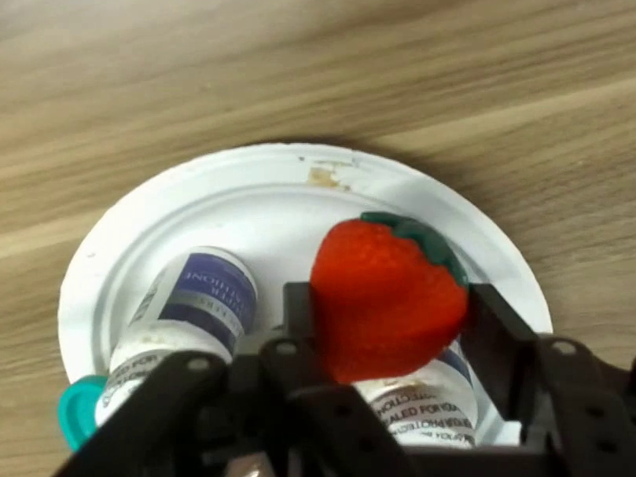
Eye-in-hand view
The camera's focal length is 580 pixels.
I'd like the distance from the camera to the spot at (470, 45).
0.207 metres
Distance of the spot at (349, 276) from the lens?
0.174 metres
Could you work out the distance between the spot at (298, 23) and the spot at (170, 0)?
0.047 metres
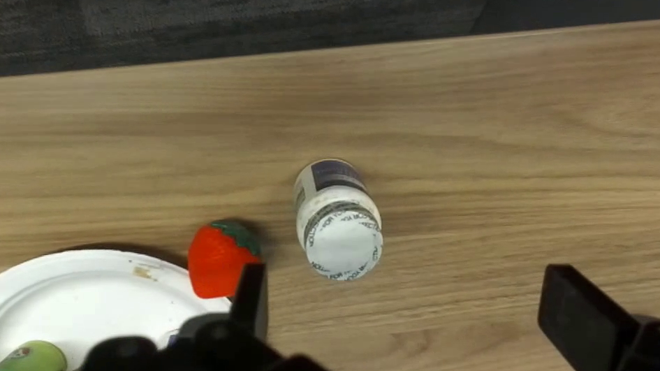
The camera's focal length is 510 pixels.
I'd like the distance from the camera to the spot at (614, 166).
0.351 metres
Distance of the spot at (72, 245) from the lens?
0.332 metres
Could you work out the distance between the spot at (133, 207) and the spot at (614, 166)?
0.320 metres
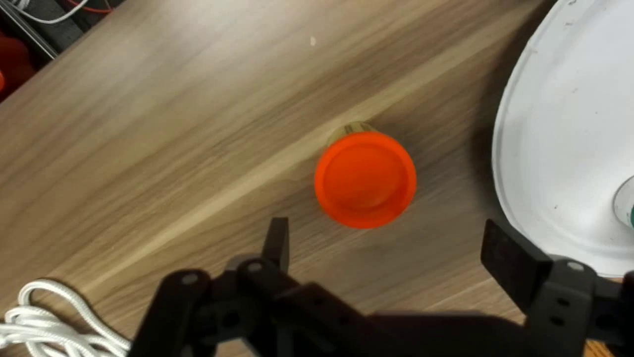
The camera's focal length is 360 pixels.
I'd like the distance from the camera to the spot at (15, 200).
0.250 metres
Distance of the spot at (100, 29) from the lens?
0.207 metres
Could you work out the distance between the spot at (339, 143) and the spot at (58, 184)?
0.199 metres
